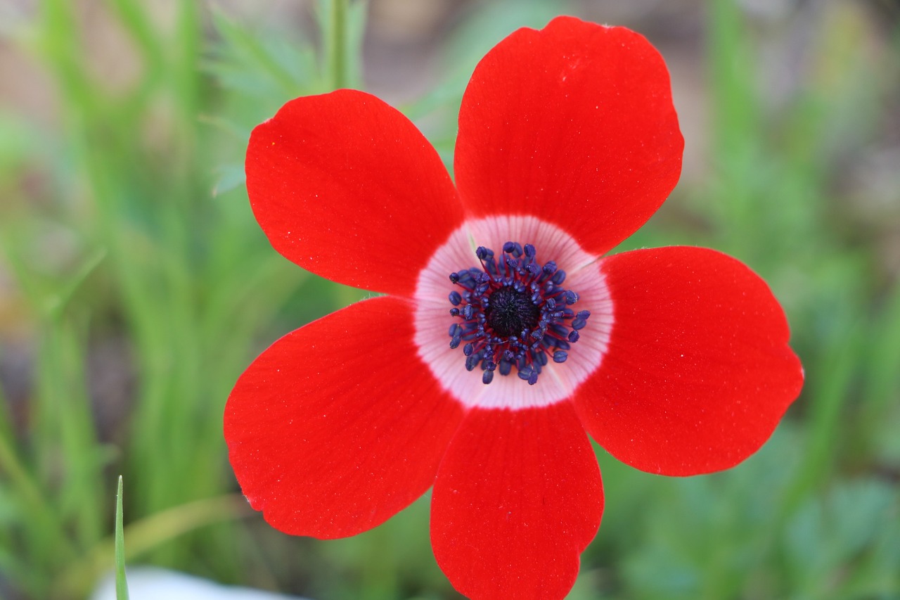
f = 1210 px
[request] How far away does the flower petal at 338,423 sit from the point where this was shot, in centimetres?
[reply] Maybe 10.1 cm.
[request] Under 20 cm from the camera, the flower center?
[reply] yes
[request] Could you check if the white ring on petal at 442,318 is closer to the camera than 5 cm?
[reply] no
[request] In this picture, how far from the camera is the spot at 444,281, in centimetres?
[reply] 10.8 cm from the camera.
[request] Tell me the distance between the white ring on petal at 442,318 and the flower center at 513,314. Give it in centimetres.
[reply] That's roughly 0.8 cm.
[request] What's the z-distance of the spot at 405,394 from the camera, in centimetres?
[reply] 10.6 cm from the camera.
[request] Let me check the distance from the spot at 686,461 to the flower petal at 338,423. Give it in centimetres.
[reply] Best guess: 2.9 cm.
